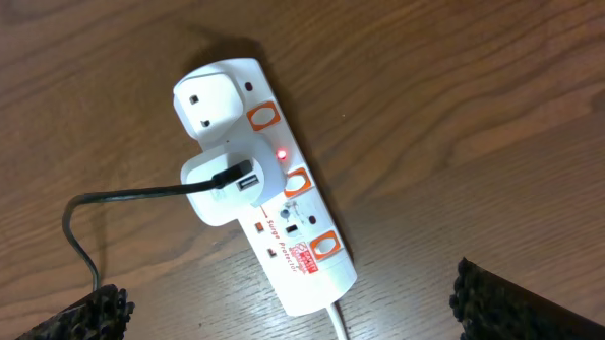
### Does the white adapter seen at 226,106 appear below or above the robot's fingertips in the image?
The white adapter seen at 226,106 appears above the robot's fingertips in the image.

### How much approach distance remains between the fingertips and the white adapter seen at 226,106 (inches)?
In the gripper's forward direction, the gap from the tips to the white adapter seen at 226,106 measures 6.6 in.

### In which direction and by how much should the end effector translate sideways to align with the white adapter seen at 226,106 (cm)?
The lateral shift required before the jaws line up with the white adapter seen at 226,106 is 3.8 cm to the left.

